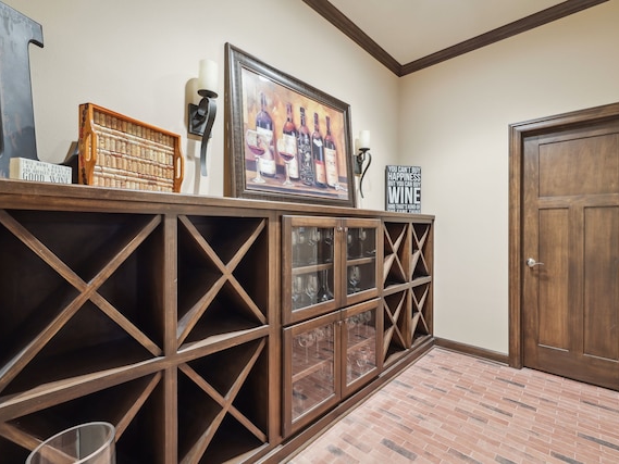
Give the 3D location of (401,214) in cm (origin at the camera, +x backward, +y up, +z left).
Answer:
(-256, 14, -76)

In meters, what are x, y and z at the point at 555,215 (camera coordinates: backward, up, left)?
(-2.60, 0.14, -2.07)

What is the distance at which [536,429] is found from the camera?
6.17ft

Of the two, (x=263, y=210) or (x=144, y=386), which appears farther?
(x=263, y=210)

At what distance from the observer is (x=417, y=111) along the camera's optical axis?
3.36 metres

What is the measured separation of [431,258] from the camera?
10.3ft

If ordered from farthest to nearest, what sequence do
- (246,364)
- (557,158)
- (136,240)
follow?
(557,158), (246,364), (136,240)

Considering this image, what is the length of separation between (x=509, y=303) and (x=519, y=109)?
1709 millimetres

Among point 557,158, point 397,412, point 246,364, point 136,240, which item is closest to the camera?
point 136,240

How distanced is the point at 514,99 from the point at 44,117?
3276 millimetres

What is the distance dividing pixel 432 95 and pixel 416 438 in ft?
10.0

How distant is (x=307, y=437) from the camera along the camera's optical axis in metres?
1.75

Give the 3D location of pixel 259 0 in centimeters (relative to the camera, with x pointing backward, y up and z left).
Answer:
(-206, 150, 32)

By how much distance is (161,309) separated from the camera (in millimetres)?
1192

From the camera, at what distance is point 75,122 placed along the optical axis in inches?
52.9

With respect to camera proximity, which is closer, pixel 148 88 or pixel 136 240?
pixel 136 240

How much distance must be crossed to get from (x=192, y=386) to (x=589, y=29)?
3673 mm

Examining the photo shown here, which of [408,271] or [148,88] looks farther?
[408,271]

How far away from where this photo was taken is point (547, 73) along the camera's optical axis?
2.56 m

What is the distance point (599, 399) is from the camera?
2238mm

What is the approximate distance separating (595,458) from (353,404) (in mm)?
1314

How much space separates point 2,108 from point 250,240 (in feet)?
3.16

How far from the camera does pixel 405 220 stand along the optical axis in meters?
2.66
